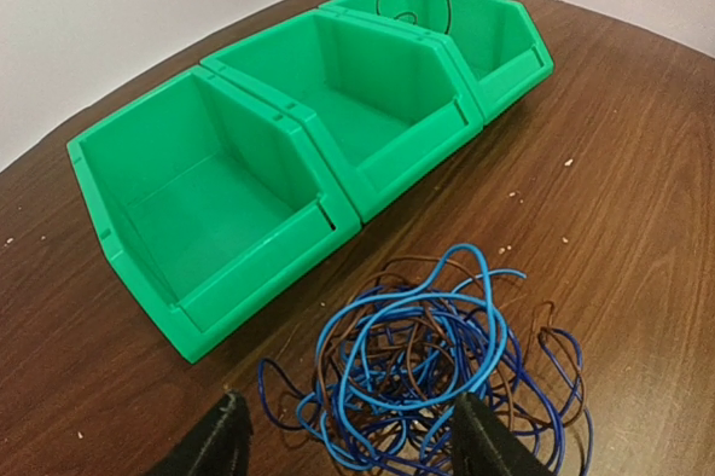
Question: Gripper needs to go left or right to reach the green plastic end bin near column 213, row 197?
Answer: Left

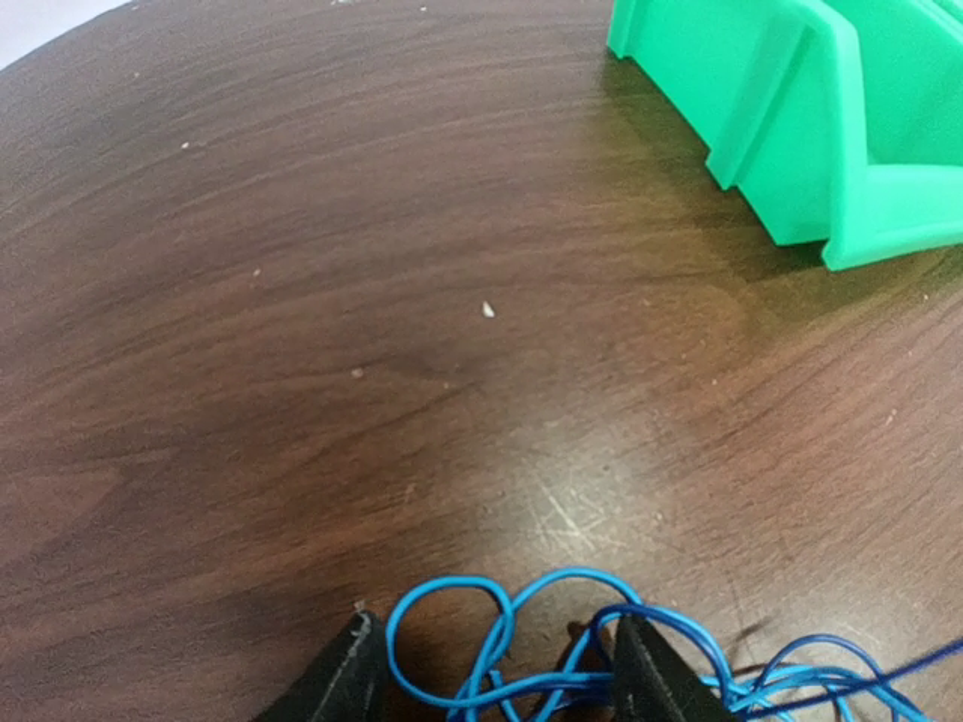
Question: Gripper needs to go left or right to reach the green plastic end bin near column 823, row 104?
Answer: Right

